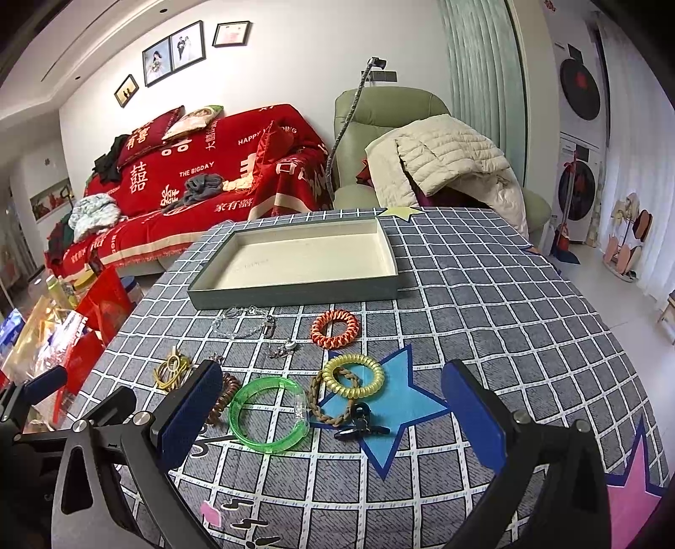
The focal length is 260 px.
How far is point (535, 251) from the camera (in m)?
0.386
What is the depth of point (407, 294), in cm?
32.8
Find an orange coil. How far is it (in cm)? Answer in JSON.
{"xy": [338, 315], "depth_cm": 29.8}
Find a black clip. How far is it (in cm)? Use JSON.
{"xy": [359, 412], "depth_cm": 18.7}
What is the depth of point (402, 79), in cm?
138.3
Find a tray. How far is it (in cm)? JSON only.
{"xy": [322, 260], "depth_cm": 42.0}
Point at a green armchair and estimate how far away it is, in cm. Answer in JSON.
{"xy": [385, 107], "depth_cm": 117.7}
